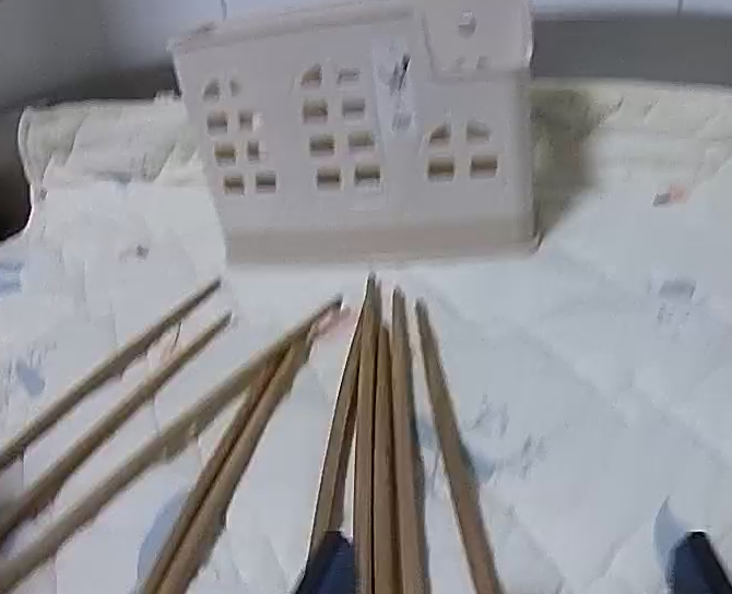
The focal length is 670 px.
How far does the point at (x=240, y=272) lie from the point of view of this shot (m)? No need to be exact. 0.41
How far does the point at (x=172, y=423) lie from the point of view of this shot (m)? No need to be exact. 0.30
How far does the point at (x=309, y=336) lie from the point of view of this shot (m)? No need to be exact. 0.33
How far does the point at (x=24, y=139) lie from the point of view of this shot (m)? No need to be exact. 0.54
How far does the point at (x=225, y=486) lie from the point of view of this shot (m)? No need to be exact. 0.25
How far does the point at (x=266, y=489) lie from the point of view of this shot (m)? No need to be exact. 0.25
